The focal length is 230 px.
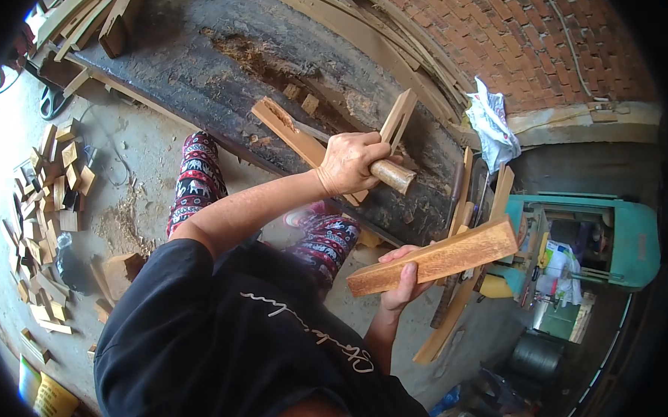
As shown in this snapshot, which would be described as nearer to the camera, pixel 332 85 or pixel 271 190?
pixel 271 190

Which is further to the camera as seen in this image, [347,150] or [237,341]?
[347,150]

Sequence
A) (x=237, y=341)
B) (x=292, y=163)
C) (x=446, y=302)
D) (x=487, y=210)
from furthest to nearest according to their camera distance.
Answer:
(x=487, y=210) → (x=446, y=302) → (x=292, y=163) → (x=237, y=341)

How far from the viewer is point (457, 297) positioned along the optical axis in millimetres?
682

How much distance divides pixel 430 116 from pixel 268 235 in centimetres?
89.2

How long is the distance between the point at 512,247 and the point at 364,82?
49.1 centimetres

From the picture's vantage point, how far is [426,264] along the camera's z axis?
288mm

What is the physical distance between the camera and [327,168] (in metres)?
0.330

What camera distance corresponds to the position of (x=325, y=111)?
0.676 m

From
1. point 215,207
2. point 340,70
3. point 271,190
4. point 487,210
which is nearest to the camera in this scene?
point 215,207

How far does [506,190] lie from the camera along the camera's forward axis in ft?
2.647

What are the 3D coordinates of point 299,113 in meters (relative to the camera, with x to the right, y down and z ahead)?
(-0.070, -0.196, 0.443)

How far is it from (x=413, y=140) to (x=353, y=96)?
20.5cm

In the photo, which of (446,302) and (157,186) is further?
(157,186)

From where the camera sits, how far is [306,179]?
0.326 metres

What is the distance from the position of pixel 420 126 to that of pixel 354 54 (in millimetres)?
270

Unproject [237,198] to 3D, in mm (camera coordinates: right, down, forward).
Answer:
(-130, -13, 293)

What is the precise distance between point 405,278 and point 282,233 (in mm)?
909

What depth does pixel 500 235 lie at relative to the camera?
21.2 centimetres

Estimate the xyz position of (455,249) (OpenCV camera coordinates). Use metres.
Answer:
(0.152, 0.050, 0.255)

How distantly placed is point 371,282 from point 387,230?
0.210m

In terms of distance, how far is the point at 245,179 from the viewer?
103.6cm

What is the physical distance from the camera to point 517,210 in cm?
142.6
